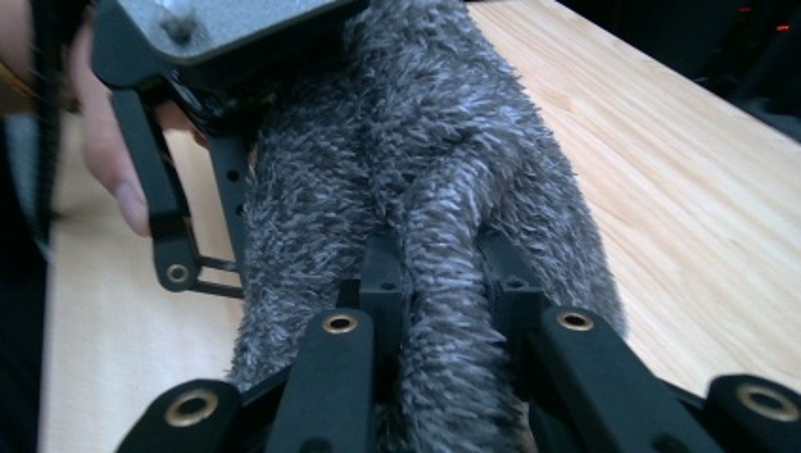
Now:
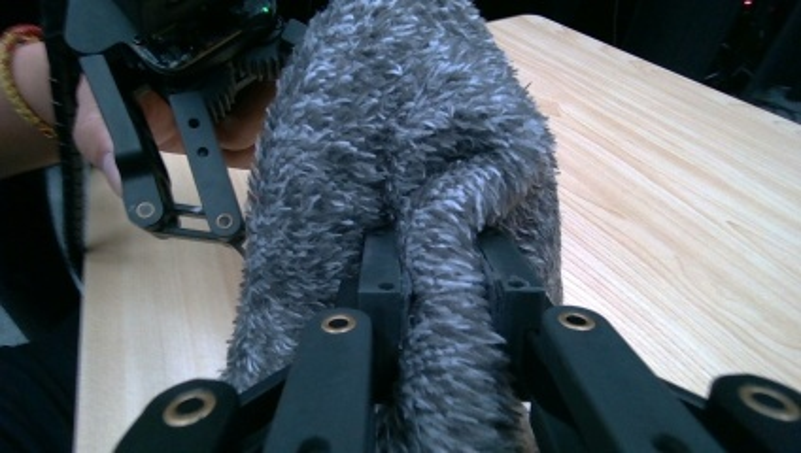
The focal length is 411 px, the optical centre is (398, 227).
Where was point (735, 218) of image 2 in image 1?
[738, 236]
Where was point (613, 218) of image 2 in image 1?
[620, 225]
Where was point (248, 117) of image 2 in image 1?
hidden
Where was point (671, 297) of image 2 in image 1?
[675, 313]
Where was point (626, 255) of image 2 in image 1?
[632, 266]
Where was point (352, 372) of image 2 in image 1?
on the gripper
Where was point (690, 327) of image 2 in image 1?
[692, 346]
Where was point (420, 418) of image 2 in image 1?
moved
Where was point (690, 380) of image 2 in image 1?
hidden
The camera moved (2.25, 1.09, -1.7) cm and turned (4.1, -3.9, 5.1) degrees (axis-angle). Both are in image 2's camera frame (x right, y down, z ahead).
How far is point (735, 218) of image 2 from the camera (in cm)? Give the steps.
Match in image 1: (738, 236)
Lens distortion: small
Without the rotation = (738, 236) rotated by (-4.1, 3.9, -5.1) degrees = (789, 233)
Shift in x = 789 − 735 = 54 px
Pixels from centre = 789 − 398 = 391 px
Depth = (focal length × move right − pixels from centre × move ahead) / shift = (411 × 2.25 − 391 × (-1.7)) / 54 = (924.75 − (-664.7)) / 54 = 1589.45 / 54 = 29.4 cm
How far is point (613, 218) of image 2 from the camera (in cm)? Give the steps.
Match in image 1: (620, 225)
Lens distortion: small
Without the rotation = (620, 225) rotated by (-4.1, 3.9, -5.1) degrees = (658, 233)
Shift in x = 658 − 613 = 45 px
Pixels from centre = 658 − 398 = 260 px
Depth = (focal length × move right − pixels from centre × move ahead) / shift = (411 × 2.25 − 260 × (-1.7)) / 45 = (924.75 − (-442)) / 45 = 1366.75 / 45 = 30.4 cm
